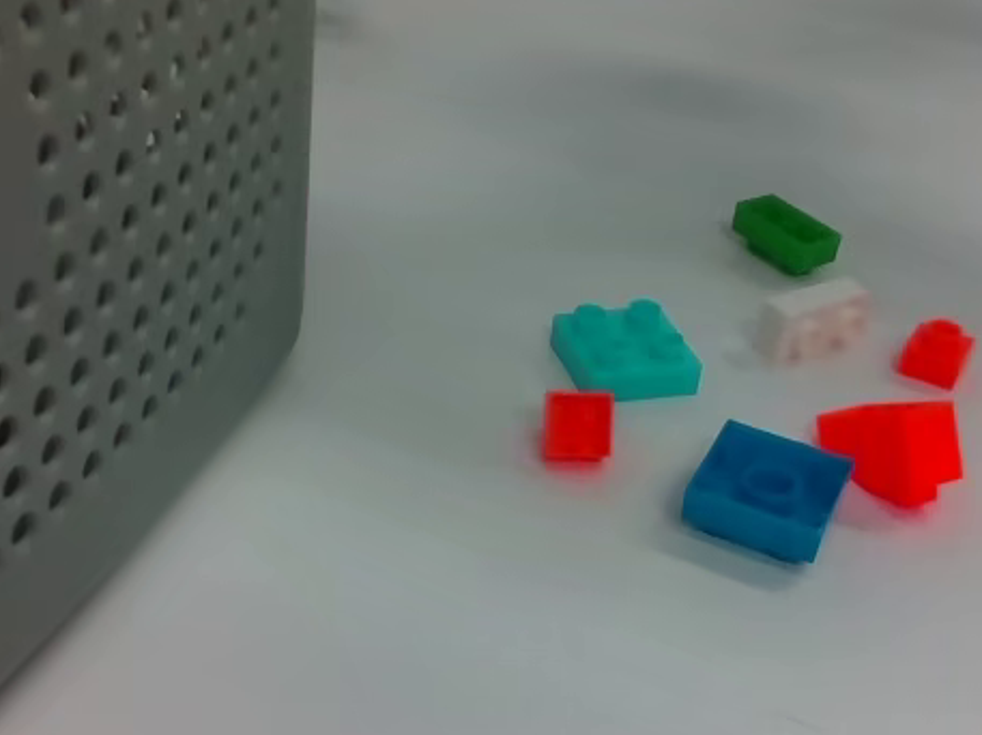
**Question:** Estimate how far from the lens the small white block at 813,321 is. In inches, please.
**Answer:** Maybe 14.2 inches.

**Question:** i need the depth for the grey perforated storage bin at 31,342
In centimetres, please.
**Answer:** The camera is 21.5 centimetres from the grey perforated storage bin at 31,342.

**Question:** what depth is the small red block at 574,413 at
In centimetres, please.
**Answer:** The small red block at 574,413 sits about 31.6 centimetres away.

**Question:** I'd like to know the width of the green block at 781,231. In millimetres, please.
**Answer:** 18 millimetres or so.

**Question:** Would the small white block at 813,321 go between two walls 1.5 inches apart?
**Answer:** Yes.

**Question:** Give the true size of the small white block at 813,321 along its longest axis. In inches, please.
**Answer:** 1.3 inches or so.

